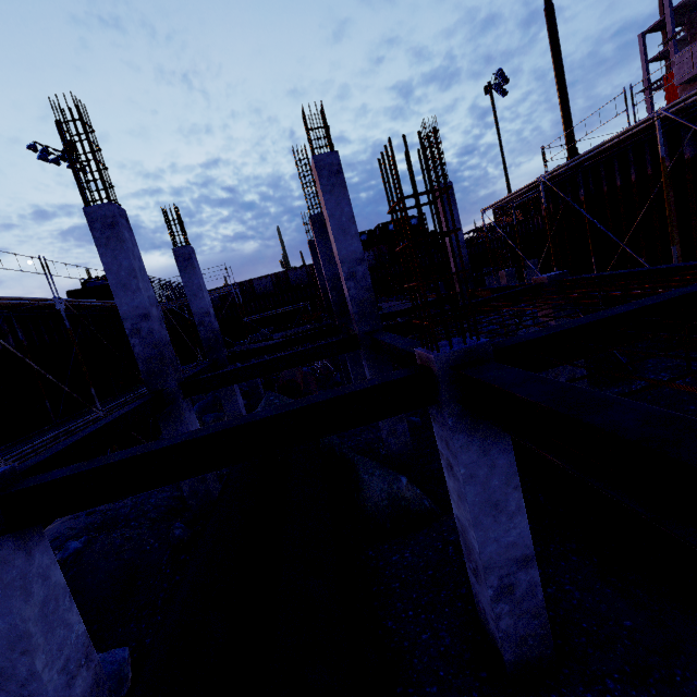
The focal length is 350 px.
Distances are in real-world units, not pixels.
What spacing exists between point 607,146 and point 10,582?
13957 millimetres

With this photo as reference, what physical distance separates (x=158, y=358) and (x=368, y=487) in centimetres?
573

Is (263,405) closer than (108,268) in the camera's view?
No

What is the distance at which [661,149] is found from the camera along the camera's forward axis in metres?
8.04

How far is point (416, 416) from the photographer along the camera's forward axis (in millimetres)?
14289

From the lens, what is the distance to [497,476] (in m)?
3.66

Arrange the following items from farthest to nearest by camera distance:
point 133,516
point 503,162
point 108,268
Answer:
1. point 503,162
2. point 133,516
3. point 108,268

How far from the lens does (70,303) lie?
11.9 metres

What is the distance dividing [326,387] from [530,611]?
2117 centimetres

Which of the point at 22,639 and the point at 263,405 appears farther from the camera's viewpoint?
the point at 263,405

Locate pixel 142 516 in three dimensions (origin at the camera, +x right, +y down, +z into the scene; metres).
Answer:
(-5.67, 4.62, 9.58)

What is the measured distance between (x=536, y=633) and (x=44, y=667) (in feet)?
16.6

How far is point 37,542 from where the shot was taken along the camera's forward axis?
11.9 feet

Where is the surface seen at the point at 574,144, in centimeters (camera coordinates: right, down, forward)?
(850, -768, 1311)

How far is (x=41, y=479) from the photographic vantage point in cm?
331

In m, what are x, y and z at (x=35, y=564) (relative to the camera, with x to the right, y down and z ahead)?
(-3.17, 2.19, 3.53)

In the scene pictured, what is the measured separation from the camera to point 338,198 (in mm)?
7965

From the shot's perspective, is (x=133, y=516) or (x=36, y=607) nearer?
(x=36, y=607)

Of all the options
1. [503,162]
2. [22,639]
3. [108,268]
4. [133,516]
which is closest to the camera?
[22,639]

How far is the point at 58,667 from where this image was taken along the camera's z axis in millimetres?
3469

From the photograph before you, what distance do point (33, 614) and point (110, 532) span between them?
651 cm

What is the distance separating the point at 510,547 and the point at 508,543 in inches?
1.9

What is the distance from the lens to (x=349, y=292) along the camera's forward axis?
8227 mm
